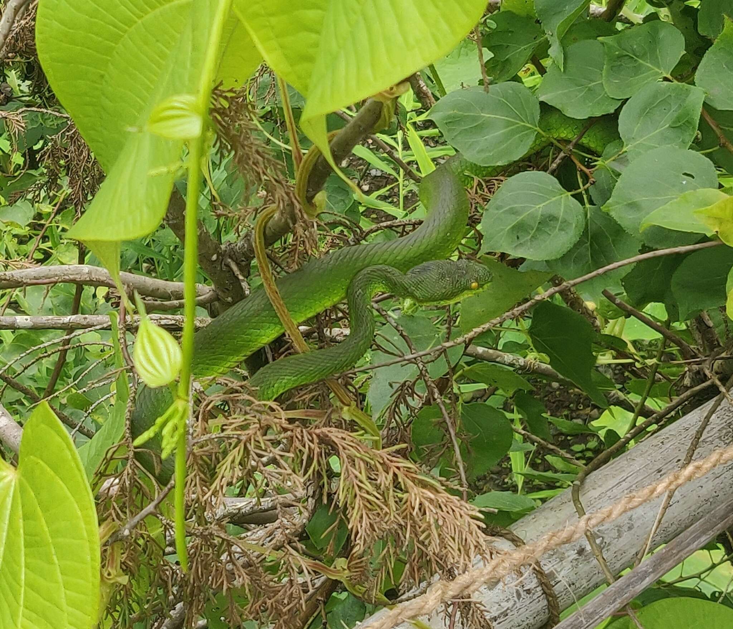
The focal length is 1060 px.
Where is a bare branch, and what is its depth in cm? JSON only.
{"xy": [206, 255], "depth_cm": 63.7}
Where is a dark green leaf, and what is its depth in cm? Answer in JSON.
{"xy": [659, 191], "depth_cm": 53.6}
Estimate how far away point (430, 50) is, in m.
0.363
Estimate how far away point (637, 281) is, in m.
0.637
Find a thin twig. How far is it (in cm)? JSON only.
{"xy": [433, 395], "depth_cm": 59.9}
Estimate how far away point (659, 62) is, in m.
0.587
